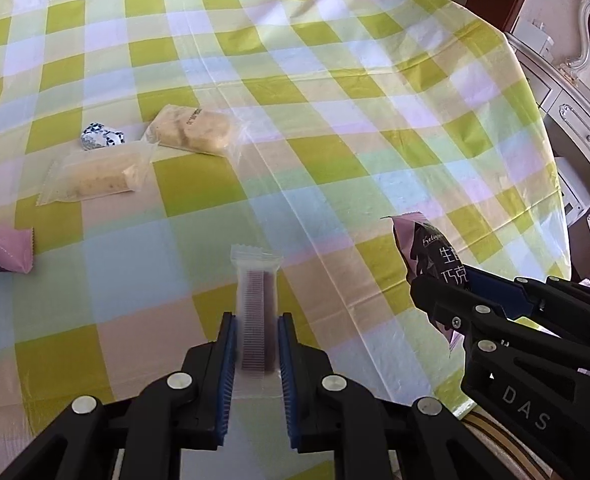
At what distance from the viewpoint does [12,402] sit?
3.75 inches

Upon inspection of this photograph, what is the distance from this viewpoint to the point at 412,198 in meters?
0.258

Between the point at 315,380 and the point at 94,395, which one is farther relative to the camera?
the point at 94,395

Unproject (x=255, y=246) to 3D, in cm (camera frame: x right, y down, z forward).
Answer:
(-2.4, 0.4, 19.0)

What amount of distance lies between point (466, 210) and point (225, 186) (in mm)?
228

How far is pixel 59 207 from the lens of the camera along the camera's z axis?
0.545 feet

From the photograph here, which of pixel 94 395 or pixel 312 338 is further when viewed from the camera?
pixel 312 338

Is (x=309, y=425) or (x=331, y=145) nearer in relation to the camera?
(x=309, y=425)

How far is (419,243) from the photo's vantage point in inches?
6.22

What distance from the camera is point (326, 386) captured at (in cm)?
7.6

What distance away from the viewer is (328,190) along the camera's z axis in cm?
23.5

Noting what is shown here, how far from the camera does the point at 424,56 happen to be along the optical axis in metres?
0.358

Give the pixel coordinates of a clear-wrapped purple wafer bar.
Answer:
(256,315)

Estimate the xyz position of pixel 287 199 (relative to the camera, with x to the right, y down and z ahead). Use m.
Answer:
(-0.005, -0.029, 0.218)

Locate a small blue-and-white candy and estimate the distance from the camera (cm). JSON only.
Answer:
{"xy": [101, 135], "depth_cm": 19.4}

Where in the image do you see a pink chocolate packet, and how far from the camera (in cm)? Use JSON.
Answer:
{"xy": [433, 255], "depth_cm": 15.2}

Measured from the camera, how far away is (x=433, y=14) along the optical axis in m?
0.347

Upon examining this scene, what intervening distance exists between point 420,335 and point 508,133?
0.312 meters

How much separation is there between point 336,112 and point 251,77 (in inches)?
3.94

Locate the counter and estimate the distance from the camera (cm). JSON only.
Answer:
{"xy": [307, 63], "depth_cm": 34.0}

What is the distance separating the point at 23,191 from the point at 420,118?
0.416 metres
